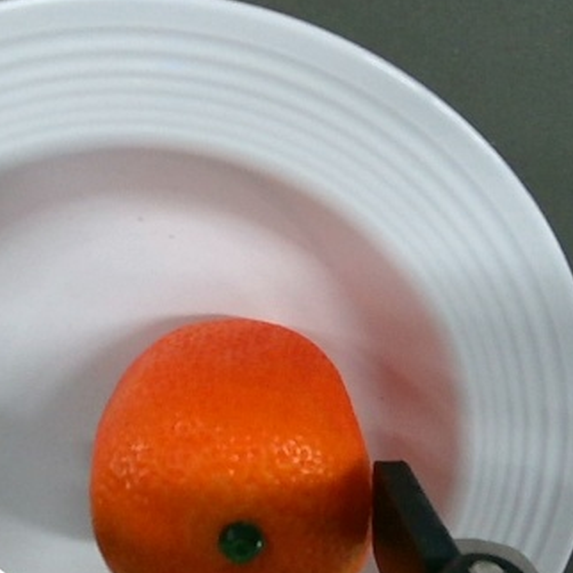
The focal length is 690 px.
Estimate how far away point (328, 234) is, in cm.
16.4
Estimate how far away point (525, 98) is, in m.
0.170
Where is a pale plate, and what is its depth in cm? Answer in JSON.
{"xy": [139, 79], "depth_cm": 15.0}
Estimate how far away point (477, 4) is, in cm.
16.3
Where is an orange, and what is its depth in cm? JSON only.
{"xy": [230, 499], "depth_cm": 13.2}
